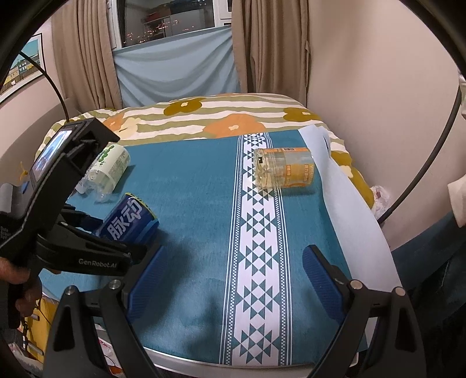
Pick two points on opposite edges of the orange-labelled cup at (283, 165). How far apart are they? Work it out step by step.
Physical size ≈ 5.7 cm
Endpoints: (283, 147), (284, 187)
Size in pixels = √((284 − 283)² + (187 − 147)²) = 40 px
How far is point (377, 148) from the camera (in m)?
0.564
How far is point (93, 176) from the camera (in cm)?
24.8
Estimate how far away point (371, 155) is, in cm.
61.4
